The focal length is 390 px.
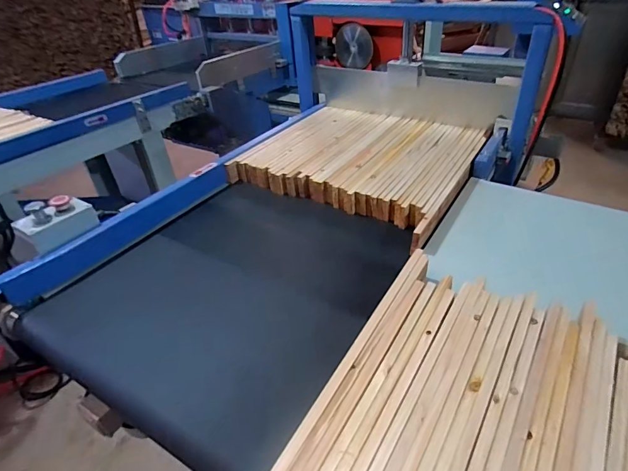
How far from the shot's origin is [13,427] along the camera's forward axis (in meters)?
1.51

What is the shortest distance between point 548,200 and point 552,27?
0.42m

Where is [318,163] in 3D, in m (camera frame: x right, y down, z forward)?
(0.015, -0.196, 1.048)

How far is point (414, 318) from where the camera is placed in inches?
22.37

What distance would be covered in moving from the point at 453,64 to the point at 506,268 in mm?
1552

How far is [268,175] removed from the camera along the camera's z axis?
1029 mm

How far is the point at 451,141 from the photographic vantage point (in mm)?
1100

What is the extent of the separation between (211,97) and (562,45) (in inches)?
62.08

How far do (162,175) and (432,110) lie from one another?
122.6 centimetres

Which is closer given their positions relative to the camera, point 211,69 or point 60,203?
point 60,203

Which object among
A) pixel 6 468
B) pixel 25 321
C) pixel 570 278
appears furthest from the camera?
pixel 6 468

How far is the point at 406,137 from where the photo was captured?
115.3cm

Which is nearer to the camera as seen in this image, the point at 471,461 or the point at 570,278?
the point at 471,461

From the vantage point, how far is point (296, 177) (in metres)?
1.00

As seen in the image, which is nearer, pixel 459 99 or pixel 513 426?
pixel 513 426

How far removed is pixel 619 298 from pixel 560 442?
2.151 ft

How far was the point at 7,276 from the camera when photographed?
768mm

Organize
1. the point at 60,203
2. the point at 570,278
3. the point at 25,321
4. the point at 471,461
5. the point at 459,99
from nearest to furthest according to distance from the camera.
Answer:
the point at 471,461 < the point at 25,321 < the point at 60,203 < the point at 570,278 < the point at 459,99

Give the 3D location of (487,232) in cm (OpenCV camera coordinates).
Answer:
(47.5, -1.0, 101.7)

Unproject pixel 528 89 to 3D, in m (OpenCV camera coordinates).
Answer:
(0.580, -0.393, 0.998)

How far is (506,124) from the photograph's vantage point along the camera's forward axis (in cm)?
109.0

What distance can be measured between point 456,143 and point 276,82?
1.46m

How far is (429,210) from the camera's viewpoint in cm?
81.5
